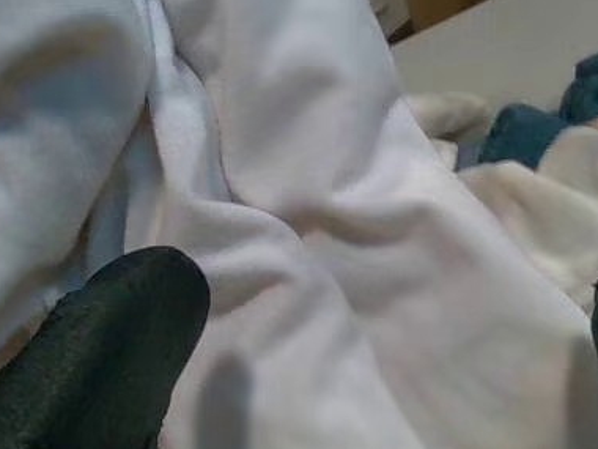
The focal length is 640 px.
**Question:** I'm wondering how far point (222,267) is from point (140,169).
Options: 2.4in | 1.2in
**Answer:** 1.2in

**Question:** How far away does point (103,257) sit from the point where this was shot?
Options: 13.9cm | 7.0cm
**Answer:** 13.9cm

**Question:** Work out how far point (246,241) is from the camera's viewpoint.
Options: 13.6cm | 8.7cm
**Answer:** 13.6cm

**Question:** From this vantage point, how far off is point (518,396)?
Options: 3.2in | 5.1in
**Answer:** 5.1in

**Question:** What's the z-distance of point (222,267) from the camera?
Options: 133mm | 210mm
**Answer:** 133mm

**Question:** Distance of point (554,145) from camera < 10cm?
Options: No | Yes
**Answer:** No

